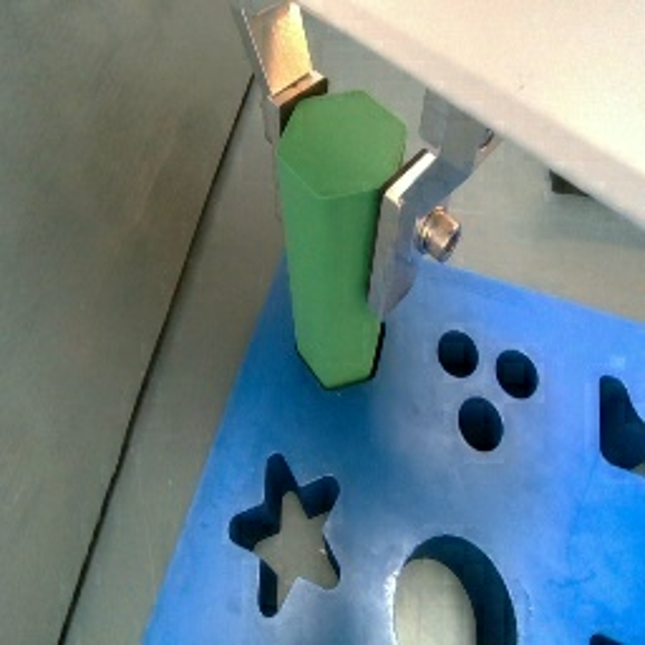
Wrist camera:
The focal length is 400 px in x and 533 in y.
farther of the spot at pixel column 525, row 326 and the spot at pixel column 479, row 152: spot at pixel column 525, row 326
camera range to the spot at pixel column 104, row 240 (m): 0.224
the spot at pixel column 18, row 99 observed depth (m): 0.203
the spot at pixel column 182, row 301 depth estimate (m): 0.257
